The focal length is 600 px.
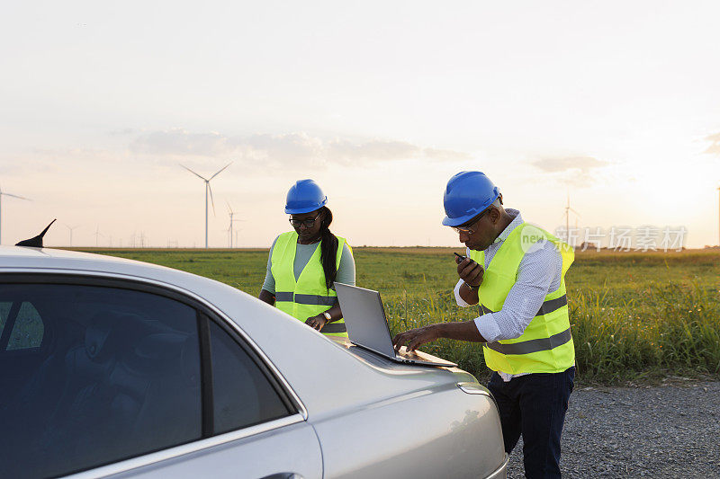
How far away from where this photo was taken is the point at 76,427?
1.52 m

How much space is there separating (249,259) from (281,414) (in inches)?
2507

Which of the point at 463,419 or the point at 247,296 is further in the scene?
the point at 463,419

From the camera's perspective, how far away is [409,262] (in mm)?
61250

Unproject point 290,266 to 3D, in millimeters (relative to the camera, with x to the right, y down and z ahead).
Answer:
(-479, 186, 4137)

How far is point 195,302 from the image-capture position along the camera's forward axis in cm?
172

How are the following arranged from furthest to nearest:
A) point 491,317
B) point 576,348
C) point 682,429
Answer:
1. point 576,348
2. point 682,429
3. point 491,317

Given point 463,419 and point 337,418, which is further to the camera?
point 463,419

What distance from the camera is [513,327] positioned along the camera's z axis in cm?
279

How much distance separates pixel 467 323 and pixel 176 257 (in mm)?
67602

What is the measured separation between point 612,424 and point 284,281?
10.7ft

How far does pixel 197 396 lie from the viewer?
1.67 metres

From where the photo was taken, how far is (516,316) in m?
2.79

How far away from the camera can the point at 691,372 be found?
702 cm

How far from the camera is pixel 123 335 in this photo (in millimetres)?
1703

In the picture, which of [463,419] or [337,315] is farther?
[337,315]

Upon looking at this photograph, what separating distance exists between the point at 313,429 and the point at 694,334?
721 centimetres

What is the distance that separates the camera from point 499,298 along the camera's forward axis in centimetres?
297

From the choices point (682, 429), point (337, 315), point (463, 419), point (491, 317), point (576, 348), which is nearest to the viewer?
point (463, 419)

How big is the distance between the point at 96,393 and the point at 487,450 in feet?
4.96

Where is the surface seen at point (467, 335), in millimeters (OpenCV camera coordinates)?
(507, 454, 2836)

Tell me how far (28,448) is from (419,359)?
1662 millimetres

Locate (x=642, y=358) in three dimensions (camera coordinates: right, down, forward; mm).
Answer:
(3343, 1407, 7133)
